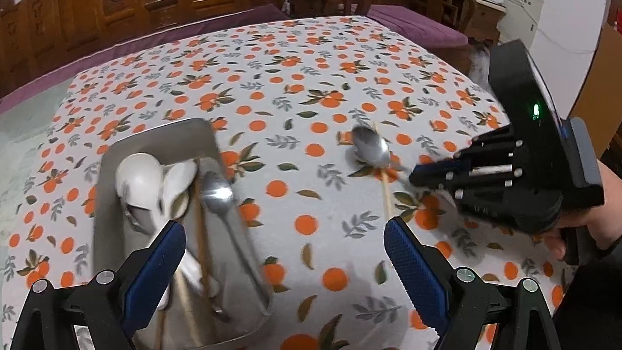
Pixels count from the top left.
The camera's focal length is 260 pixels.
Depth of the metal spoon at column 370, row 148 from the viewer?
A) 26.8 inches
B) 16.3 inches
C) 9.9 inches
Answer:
C)
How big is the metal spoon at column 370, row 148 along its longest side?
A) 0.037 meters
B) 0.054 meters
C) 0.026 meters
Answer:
B)
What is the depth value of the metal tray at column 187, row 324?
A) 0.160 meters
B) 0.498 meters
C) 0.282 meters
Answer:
A)
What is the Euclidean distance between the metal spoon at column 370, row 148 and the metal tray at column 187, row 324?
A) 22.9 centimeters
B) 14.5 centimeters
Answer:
A)
